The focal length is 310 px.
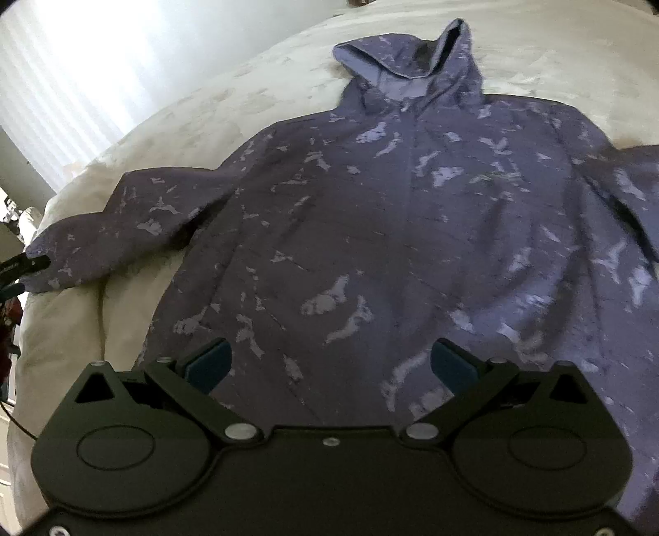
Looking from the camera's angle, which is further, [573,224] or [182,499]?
[573,224]

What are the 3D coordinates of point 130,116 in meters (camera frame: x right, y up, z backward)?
(-0.948, 0.736, -1.055)

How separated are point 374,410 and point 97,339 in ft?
1.07

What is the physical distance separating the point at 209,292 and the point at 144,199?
0.543 ft

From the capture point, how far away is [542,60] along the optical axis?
33.3 cm

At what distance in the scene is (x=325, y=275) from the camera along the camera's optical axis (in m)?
0.23

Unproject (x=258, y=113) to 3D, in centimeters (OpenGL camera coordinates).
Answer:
(-12.0, 25.2, -42.3)

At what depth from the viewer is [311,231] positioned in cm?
26.0

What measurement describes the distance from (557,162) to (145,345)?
406 mm

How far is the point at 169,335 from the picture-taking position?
236mm

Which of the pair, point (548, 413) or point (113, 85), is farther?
point (113, 85)

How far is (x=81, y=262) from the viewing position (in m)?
0.31

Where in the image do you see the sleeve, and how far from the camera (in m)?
[124, 231], 0.310 m

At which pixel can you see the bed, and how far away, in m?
(206, 116), 0.486 m

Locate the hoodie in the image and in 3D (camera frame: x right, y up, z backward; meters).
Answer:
[412,248], at (0.057, 0.020, -0.225)

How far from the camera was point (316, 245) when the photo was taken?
0.25 meters

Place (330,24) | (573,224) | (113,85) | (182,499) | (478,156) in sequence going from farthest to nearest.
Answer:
1. (113,85)
2. (330,24)
3. (478,156)
4. (573,224)
5. (182,499)

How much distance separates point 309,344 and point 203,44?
1479 mm

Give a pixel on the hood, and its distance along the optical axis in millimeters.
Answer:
(412, 62), 371 millimeters

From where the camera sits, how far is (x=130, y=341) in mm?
265

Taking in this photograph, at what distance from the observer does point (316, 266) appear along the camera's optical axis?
9.39 inches

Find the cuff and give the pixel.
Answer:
[40,245]
